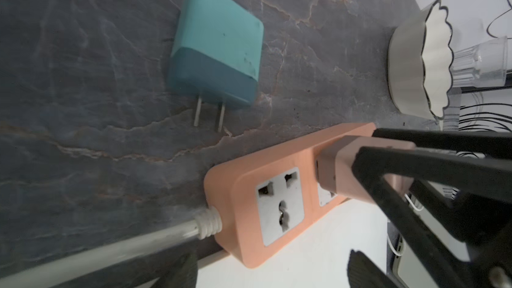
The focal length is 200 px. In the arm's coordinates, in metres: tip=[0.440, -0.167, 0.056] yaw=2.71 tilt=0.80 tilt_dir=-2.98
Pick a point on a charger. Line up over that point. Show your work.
Charger: pixel (338, 166)
Spot straight below the gripper: (252, 246)
Gap right in the picture ≈ 0.049 m
Gap up in the picture ≈ 0.037 m
Picture right, in the arm's axes = (cos(yaw), sin(yaw)) = (cos(2.71), sin(2.71)) = (-0.908, 0.418)
Picture up, in the arm's axes = (-sin(yaw), cos(yaw)) = (-0.418, -0.908)
Move = gap right × picture right + gap up × picture up = 0.049 × (-0.908, 0.418) + 0.037 × (-0.418, -0.908) = (-0.060, -0.013) m
Goal = tip + move = (0.440, -0.167) + (-0.060, -0.013) = (0.380, -0.180) m
Distance to move = √((-0.060)² + (-0.013)²) = 0.061 m
Lined up to begin with (within 0.02 m)? 0.061 ≥ 0.02, so no
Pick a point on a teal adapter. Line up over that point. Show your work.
Teal adapter: pixel (215, 46)
Spot straight below the gripper: (252, 246)
Gap right in the picture ≈ -0.016 m
Gap up in the picture ≈ 0.094 m
Picture right, in the arm's axes = (cos(yaw), sin(yaw)) = (cos(2.71), sin(2.71)) = (-0.908, 0.418)
Picture up, in the arm's axes = (-sin(yaw), cos(yaw)) = (-0.418, -0.908)
Move = gap right × picture right + gap up × picture up = -0.016 × (-0.908, 0.418) + 0.094 × (-0.418, -0.908) = (-0.025, -0.092) m
Goal = tip + move = (0.440, -0.167) + (-0.025, -0.092) = (0.415, -0.259) m
Distance to move = √((-0.025)² + (-0.092)²) = 0.095 m
Lined up to begin with (within 0.02 m)? 0.095 ≥ 0.02, so no
